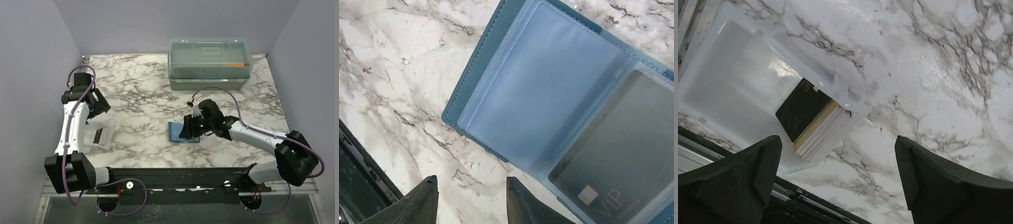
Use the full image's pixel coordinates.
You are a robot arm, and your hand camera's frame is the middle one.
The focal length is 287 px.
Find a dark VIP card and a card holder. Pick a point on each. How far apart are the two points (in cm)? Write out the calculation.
Dark VIP card: pixel (633, 158), depth ≈ 16.2 cm
Card holder: pixel (538, 92), depth ≈ 17.8 cm
Difference across the image ≈ 6.5 cm
Depth difference = 17.8 - 16.2 = 1.6 cm
Distance = sqrt(difference across the image^2 + depth difference^2) = sqrt(6.5^2 + 1.6^2) = 6.7 cm
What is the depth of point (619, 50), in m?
0.156
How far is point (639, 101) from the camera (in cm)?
15.6
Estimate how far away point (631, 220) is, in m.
0.168
